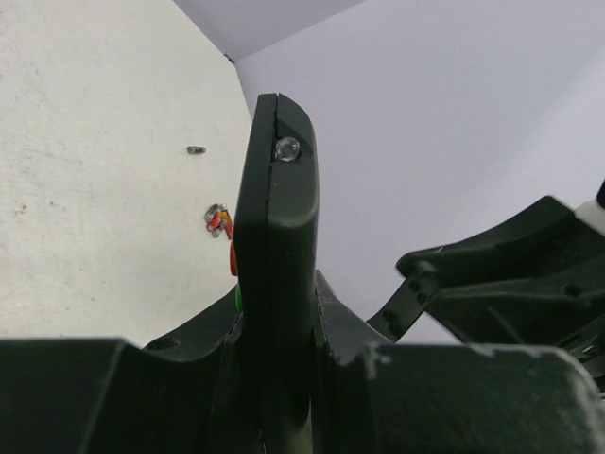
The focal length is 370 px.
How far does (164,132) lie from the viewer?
475 mm

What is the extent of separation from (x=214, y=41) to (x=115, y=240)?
677mm

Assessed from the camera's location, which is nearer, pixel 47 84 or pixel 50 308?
pixel 50 308

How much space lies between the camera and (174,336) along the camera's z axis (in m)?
0.08

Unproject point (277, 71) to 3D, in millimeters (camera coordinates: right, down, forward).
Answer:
(-57, -395, 917)

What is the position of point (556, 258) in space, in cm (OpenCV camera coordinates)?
(16.0, 1.7, 23.0)

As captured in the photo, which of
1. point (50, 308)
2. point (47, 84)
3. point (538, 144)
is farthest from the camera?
point (538, 144)

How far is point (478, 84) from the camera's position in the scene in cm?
79.6

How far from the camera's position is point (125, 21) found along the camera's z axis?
1.545 feet

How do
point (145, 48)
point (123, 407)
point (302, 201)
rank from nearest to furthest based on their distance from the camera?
point (123, 407), point (302, 201), point (145, 48)

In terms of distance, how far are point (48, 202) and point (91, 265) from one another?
5.7 centimetres

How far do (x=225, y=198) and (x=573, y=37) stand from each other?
2.553 ft

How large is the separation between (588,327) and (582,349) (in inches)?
1.12

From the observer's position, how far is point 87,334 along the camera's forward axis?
273mm

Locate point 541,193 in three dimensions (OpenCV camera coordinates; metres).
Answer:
(0.495, -0.078, 0.757)

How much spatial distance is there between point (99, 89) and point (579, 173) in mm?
856

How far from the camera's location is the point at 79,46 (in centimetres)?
36.9

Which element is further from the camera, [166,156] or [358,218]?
[358,218]

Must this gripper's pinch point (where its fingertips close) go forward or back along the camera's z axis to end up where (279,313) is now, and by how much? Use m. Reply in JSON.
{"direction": "back", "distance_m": 0.074}

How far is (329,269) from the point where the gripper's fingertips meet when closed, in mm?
718

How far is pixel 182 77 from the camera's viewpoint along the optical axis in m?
0.59

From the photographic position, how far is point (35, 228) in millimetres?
260

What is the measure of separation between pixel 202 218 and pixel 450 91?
0.62 metres

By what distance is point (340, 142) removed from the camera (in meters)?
0.87

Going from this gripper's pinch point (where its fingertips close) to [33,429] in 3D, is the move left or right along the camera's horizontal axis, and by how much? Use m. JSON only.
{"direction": "left", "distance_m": 0.017}

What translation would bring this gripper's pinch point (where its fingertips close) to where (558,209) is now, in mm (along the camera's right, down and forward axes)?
(169, -31, 85)

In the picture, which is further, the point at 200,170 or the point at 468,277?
the point at 200,170
